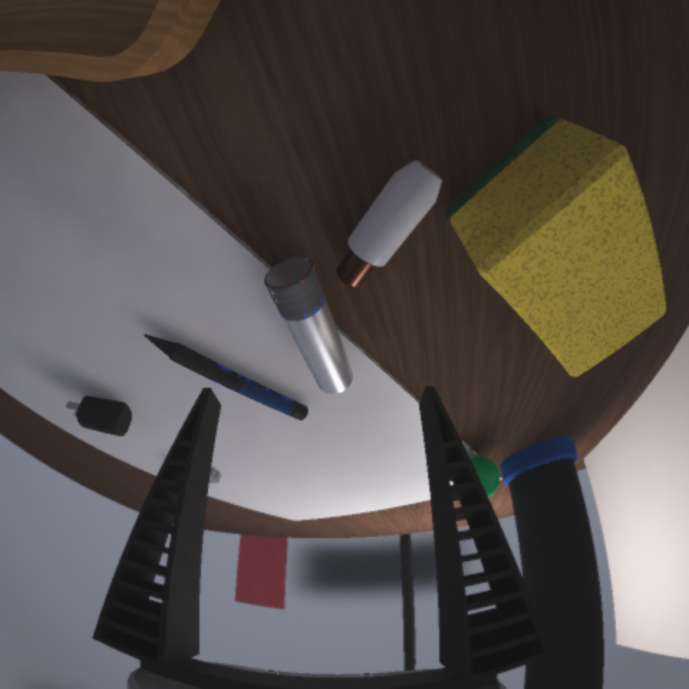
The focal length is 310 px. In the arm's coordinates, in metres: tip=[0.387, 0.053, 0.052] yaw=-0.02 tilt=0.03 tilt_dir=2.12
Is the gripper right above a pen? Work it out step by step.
Pen: pixel (228, 378)
Where the gripper would land: (318, 364)
Gap right in the picture ~ -0.050 m
Gap up in the picture ~ -0.026 m
Picture right, in the arm's axes = (cos(yaw), sin(yaw)) = (cos(-0.02), sin(-0.02)) = (1.000, -0.020)
Picture up, in the arm's axes = (-sin(yaw), cos(yaw)) = (0.020, 1.000)
Move = gap right * picture right + gap up * picture up = -0.050 * (1.000, -0.020) + (-0.026) * (0.020, 1.000) = (-0.051, -0.025) m
New position = tip + move = (0.387, 0.053) + (-0.051, -0.025) = (0.336, 0.028) m
Distance to move = sqrt((-0.051)**2 + (-0.025)**2) = 0.057 m
Lined up (within 0.02 m)? 0.057 >= 0.02, so no
